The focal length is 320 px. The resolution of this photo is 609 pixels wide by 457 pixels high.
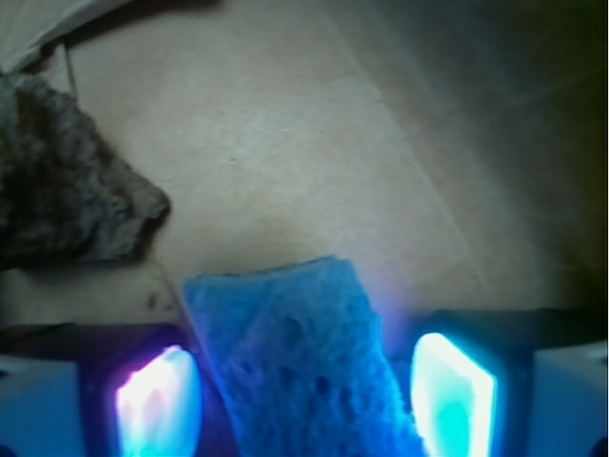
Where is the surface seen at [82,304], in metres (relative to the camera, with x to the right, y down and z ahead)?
(-0.043, 0.015, 0.063)

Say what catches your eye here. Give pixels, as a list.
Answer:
- blue sponge [305, 366]

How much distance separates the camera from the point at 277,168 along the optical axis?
6.8 centimetres

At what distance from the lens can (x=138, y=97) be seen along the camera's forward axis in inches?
2.61

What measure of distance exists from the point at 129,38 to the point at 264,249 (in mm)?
56

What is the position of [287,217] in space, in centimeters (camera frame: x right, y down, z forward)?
(0.0, -0.3, 6.7)

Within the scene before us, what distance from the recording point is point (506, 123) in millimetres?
65

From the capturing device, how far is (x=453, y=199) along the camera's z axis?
69 millimetres

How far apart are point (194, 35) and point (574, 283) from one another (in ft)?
0.34

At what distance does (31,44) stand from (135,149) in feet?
0.12

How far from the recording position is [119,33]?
0.07 m

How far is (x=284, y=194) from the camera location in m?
0.07

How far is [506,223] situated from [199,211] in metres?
0.07

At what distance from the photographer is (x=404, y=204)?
0.07 meters

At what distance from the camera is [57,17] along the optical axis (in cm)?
6.5
